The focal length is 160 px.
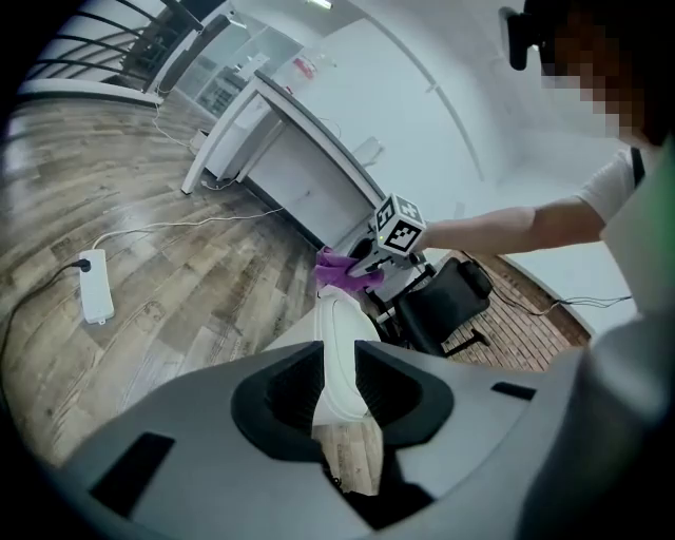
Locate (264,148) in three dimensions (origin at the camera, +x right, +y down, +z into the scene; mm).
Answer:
(-636, -1012, 1144)

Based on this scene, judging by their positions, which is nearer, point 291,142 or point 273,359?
point 273,359

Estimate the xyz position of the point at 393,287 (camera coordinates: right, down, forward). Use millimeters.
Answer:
(718, 295, 1958)

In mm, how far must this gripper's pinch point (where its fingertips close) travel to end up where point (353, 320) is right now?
274

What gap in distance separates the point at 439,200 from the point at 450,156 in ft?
1.68

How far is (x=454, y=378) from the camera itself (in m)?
0.05

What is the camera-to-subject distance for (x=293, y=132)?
1.13m

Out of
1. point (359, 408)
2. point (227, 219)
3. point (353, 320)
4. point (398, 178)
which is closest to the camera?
point (359, 408)

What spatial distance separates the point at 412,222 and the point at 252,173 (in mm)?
1591

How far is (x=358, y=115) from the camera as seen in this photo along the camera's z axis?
1.09 meters

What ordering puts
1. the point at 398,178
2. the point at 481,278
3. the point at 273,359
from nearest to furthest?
the point at 273,359 < the point at 481,278 < the point at 398,178

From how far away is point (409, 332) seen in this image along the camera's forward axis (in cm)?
81.9

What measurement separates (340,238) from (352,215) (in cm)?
28.1

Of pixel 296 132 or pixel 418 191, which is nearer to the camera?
pixel 296 132

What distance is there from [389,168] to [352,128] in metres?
0.50

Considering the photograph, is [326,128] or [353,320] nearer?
[353,320]

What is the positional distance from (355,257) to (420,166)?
1.59m

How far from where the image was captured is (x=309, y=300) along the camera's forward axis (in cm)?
100.3

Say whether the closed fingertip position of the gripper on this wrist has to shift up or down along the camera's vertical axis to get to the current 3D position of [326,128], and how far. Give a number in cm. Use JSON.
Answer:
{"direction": "up", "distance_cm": 66.5}

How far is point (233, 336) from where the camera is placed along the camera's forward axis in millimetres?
480

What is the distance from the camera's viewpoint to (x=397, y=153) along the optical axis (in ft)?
4.23

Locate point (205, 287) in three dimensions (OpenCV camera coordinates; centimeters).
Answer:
(-50.2, 8.9, 50.5)

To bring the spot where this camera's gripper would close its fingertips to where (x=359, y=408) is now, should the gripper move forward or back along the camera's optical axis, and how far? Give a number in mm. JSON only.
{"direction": "forward", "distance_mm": 86}

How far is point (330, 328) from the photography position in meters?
0.29

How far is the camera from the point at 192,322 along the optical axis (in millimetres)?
393

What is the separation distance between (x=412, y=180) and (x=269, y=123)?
1.40 m

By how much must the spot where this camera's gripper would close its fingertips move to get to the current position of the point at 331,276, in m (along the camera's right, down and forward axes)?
(-0.021, -0.024, 0.258)
